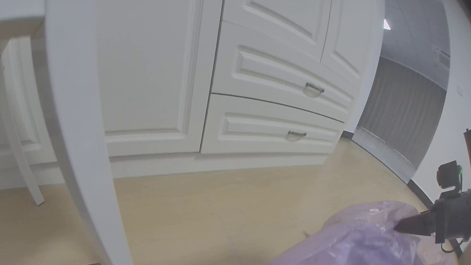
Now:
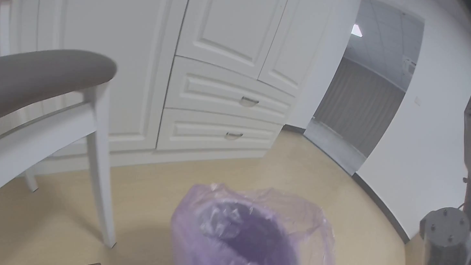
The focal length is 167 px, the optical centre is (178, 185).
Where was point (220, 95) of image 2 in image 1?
[281, 79]
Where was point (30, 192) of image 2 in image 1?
[34, 205]
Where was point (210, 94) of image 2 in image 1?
[269, 77]
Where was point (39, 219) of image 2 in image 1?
[39, 241]
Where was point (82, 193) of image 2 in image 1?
hidden
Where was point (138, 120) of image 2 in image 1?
[176, 111]
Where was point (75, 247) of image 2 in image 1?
out of view
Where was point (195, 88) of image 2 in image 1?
[250, 67]
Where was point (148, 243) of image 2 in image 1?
out of view
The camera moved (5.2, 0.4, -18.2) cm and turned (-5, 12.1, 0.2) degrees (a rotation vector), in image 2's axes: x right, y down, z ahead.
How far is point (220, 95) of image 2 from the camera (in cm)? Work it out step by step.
In image 1: (281, 79)
Lens distortion: too large to triangulate
Depth ≈ 60.9 cm
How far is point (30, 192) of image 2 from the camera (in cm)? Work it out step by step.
In image 1: (34, 205)
Lens distortion: too large to triangulate
Depth ≈ 48.1 cm
